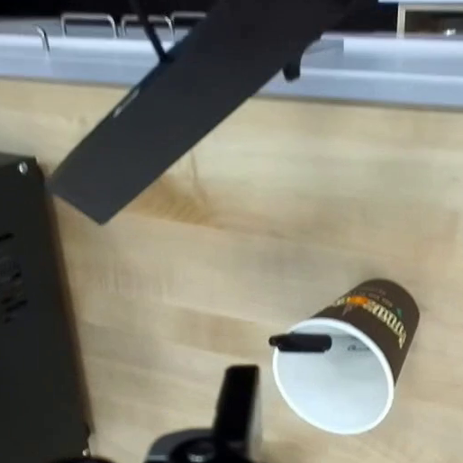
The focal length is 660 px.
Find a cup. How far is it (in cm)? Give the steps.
Location: (342, 349)
Opposite edges: (288, 404), (418, 323)
Apparent size = sqrt((418 - 288)^2 + (404 - 323)^2) = 153 px
Real size ≈ 11.4 cm
Distance = focal length * real size / apparent size = 660 * 11.4 / 153 = 49.2 cm
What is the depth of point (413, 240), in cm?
49.5
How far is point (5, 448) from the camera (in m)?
0.634
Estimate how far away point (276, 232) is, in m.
0.543
